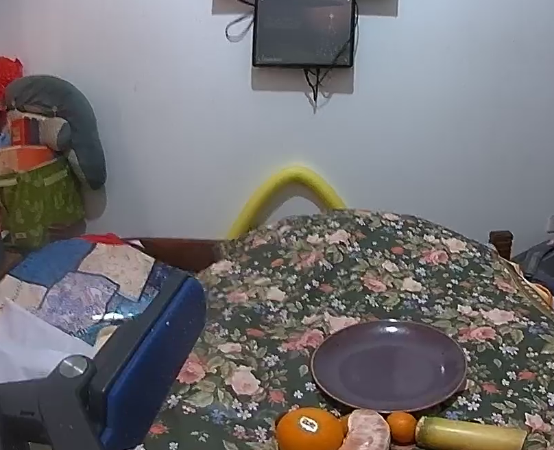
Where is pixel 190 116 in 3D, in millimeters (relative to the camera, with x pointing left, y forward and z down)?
(371, 1703, -433)

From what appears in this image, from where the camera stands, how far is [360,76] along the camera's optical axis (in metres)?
1.578

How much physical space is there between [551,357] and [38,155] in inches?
69.38

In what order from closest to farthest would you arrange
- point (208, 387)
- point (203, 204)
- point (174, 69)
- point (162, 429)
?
1. point (162, 429)
2. point (208, 387)
3. point (174, 69)
4. point (203, 204)

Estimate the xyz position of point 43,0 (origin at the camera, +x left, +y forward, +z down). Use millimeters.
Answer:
(1195, 1590, -966)

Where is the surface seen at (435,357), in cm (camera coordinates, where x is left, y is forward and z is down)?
(-19.6, 50.8, 17.9)

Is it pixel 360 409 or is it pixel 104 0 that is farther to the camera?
pixel 104 0

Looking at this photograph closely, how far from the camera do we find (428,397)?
438 mm

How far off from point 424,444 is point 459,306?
0.326 m

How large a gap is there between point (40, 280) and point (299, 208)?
3.615 ft

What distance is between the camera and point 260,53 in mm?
1513

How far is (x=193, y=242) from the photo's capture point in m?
1.209

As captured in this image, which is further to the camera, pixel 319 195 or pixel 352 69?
pixel 319 195

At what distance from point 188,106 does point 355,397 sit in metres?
1.479

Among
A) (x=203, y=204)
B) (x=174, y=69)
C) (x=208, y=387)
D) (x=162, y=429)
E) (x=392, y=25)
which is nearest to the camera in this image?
(x=162, y=429)

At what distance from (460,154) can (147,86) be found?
1.370m

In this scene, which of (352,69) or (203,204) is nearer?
(352,69)

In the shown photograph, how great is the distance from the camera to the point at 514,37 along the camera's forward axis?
1.441 meters

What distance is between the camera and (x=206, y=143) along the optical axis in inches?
68.25

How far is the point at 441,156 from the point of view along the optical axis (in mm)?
1657

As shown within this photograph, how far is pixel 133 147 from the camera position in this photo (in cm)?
177.3

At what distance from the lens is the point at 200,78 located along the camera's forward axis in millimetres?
1647

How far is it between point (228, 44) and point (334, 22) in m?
0.442
